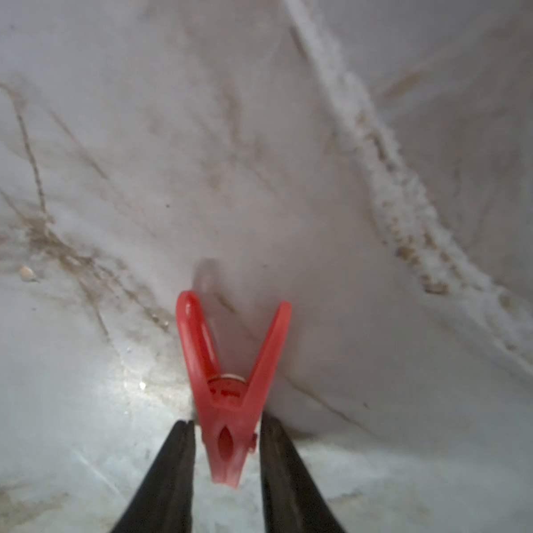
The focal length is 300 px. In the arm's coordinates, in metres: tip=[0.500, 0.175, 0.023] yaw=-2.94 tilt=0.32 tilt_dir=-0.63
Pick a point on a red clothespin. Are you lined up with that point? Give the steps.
Red clothespin: pixel (224, 400)
Spot straight below the gripper: (231, 435)
Error right in the image ≈ 0.000 m
Error up in the image ≈ 0.018 m
Image right, in the arm's axes = (cos(yaw), sin(yaw)) = (cos(-2.94), sin(-2.94)) = (-0.980, -0.200)
Image up, in the arm's axes = (-sin(yaw), cos(yaw)) = (0.200, -0.980)
Move = error right × image right + error up × image up = 0.000 × (-0.980, -0.200) + 0.018 × (0.200, -0.980) = (0.004, -0.018) m
New position = tip + move = (0.500, 0.175) + (0.004, -0.018) = (0.504, 0.157) m
Distance to move = √(0.004² + (-0.018)²) = 0.018 m
Lined up (within 0.02 m)? 0.018 < 0.02, so yes
